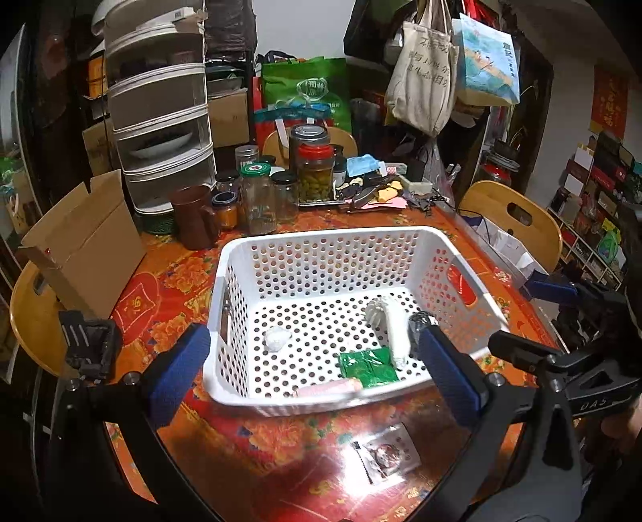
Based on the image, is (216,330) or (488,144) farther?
(488,144)

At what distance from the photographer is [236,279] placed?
312mm

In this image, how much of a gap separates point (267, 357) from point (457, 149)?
1117mm

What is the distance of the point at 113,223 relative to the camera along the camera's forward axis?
34.6cm

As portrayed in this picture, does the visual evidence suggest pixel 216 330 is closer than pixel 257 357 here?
Yes

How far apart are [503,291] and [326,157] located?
0.507m

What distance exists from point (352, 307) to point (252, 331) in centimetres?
15.4

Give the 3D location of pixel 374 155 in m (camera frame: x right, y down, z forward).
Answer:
(0.294, -0.483, 1.126)

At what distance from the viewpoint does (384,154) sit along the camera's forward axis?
106.5 cm

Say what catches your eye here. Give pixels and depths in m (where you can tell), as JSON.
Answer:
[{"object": "white perforated basket", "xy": [321, 245], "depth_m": 0.336}, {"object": "small white wad", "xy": [276, 339], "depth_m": 0.308}, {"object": "green packet", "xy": [367, 366], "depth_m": 0.286}, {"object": "pink packet", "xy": [329, 388]}, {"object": "brown cup", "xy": [195, 219], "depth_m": 0.443}, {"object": "cardboard box", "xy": [86, 245]}]

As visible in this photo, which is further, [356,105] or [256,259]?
[356,105]

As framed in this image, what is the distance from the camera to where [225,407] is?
254mm

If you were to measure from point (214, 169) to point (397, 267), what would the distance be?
0.480m

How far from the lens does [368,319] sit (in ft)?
1.117

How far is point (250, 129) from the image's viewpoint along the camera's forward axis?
0.886 meters

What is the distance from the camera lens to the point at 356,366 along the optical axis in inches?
11.27

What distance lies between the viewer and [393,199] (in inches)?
24.25

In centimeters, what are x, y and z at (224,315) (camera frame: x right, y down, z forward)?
(-9.4, 6.4, 23.9)
